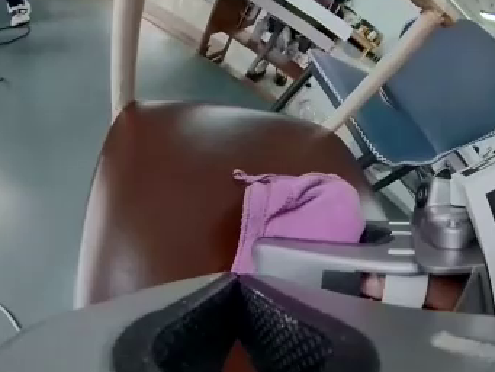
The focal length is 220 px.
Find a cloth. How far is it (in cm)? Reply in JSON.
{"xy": [314, 205], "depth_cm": 14.5}
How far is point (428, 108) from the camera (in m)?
0.542
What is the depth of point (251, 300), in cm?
9.2
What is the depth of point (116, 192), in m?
0.175
